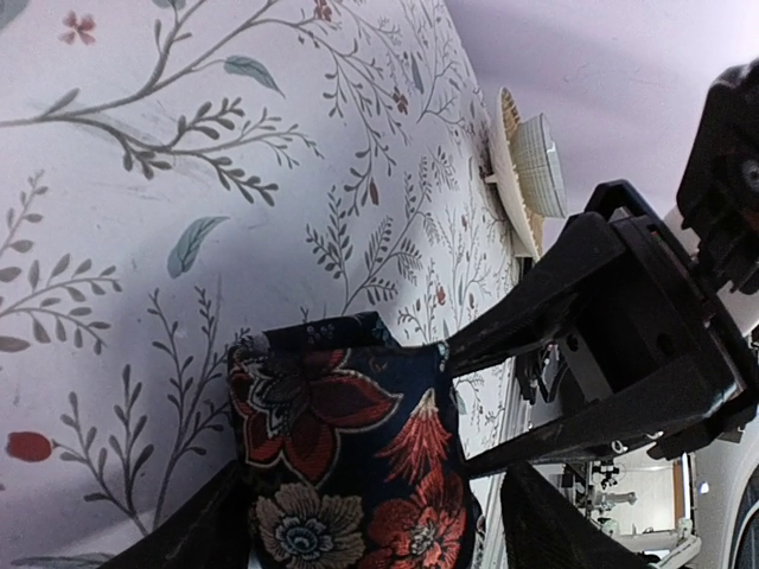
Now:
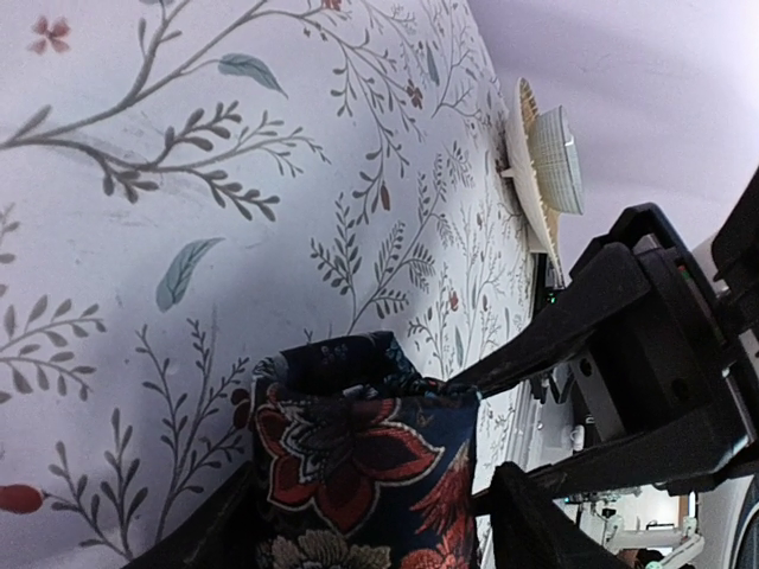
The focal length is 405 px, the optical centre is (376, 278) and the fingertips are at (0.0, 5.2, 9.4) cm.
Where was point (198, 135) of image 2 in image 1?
[206, 125]
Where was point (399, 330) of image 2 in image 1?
[388, 316]
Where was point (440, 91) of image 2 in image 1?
[424, 99]
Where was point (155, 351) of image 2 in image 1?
[166, 314]
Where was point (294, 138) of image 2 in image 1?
[291, 133]
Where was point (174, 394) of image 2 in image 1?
[182, 355]
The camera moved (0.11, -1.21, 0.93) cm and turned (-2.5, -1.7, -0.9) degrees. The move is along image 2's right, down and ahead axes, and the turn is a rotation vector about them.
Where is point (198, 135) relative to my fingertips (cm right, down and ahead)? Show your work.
Match in image 1: (206, 125)
Lens distortion: too large to triangulate
Depth: about 9.2 cm
Right of the camera: about -4.5 cm
Down from the camera: about -3.6 cm
Offset = (right, down, depth) - fingertips = (-4.5, -3.6, 9.2) - (0.0, 5.2, 9.4) = (-4.5, -8.8, -0.2) cm
If I closed now, would that point be between the fingertips? no
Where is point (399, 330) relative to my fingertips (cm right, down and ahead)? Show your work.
Match in image 1: (388, 316)
Lens distortion: small
With the camera's turn undone = (388, 316) rotated by (2.5, 1.7, 0.9) degrees = (400, 299)
Disparity in y = 299 - 330 = -31 px
Pixels from centre = 299 - 278 = 21 px
Depth = (focal length * move down - pixels from centre * move ahead) / disparity = (405 * (-1.21) - 21 * 0.93) / (-31) = (-490.05 - 19.53) / (-31) = -509.58 / (-31) = 16.4 cm
Right of the camera = (x - centre x) * depth / focal length = (399 - 376) * 16.4 / 405 = 0.9 cm
Down from the camera = (y - centre y) * depth / focal length = (330 - 278) * 16.4 / 405 = 2.1 cm
Offset = (right, down, depth) - fingertips = (0.9, 2.1, 16.4) - (0.0, 5.2, 9.4) = (0.9, -3.1, 7.0) cm
If I closed now, would that point be between the fingertips? no
